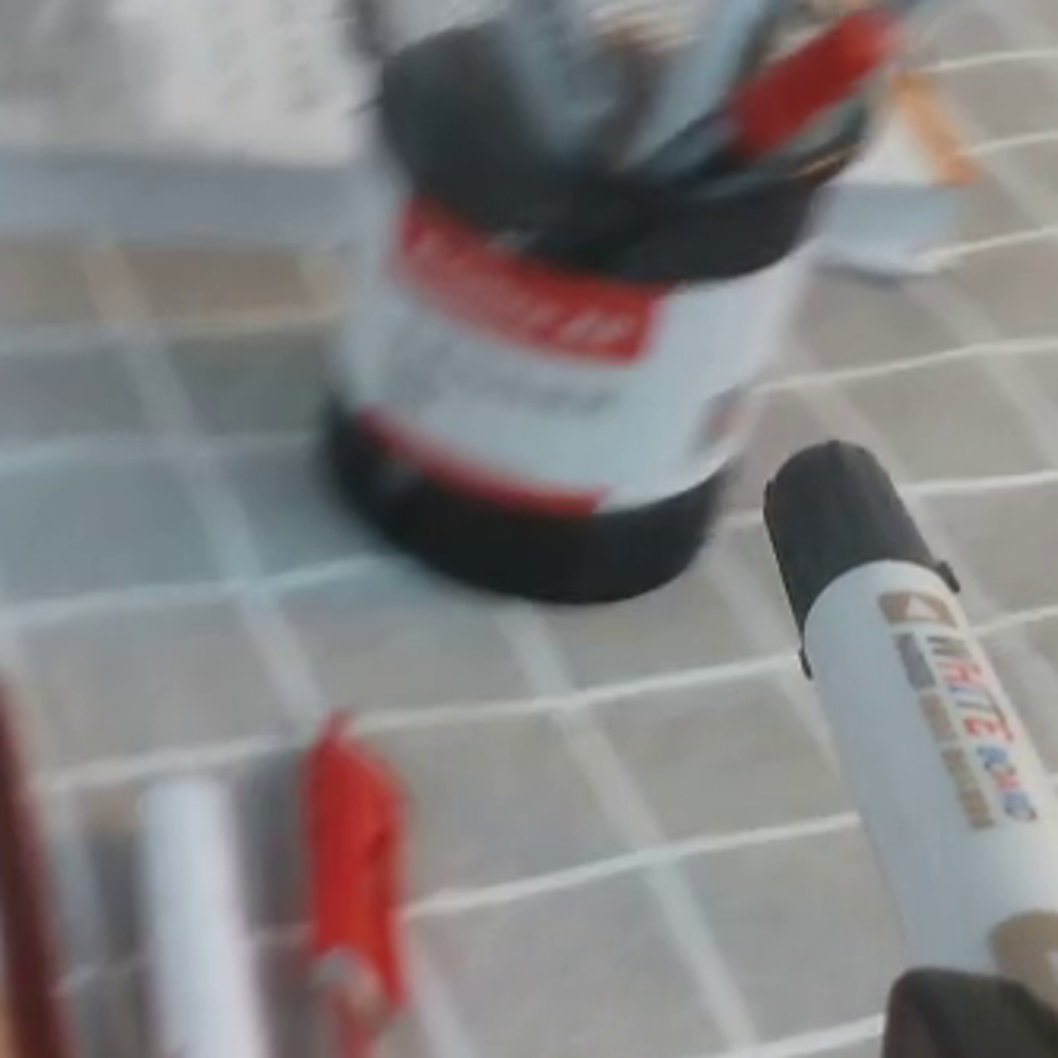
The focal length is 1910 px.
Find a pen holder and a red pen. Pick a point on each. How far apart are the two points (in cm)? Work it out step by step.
Pen holder: at (565, 327), depth ≈ 31.7 cm
Red pen: at (353, 796), depth ≈ 31.4 cm
Offset across the image ≈ 8.5 cm
Depth offset = 31.7 − 31.4 = 0.3 cm
Straight-line distance = √(offset across the image² + depth offset²) = √(8.5² + 0.3²) = 8.5 cm
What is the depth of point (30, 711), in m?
0.327
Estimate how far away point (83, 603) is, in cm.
34.5
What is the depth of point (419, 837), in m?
0.322
